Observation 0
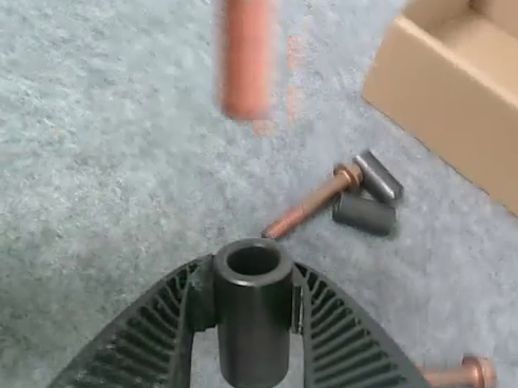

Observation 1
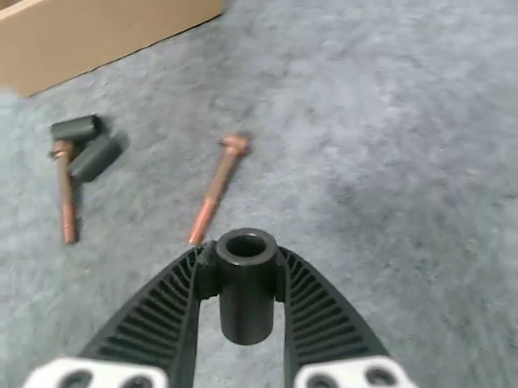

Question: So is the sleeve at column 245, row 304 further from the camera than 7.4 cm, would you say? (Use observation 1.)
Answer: Yes

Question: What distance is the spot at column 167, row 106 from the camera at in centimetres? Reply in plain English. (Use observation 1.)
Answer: It's roughly 27.2 cm from the lens.

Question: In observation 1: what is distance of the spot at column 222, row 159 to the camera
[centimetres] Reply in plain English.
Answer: Roughly 23.5 cm.

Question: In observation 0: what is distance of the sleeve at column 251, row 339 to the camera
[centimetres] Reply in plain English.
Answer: Close to 12.0 cm.

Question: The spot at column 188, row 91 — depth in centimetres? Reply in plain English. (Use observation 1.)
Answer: 27.2 cm, roughly.

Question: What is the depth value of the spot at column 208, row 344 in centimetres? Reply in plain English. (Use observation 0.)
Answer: 23.8 cm or so.

